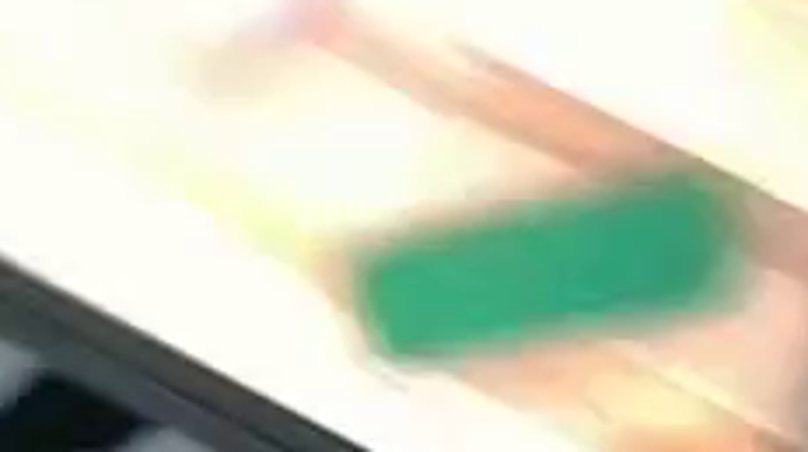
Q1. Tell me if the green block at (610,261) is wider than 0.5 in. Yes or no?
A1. yes

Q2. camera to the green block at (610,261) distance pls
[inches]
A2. I'd estimate 8.7 in.

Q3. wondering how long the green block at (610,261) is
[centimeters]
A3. Somewhere around 7.6 cm.

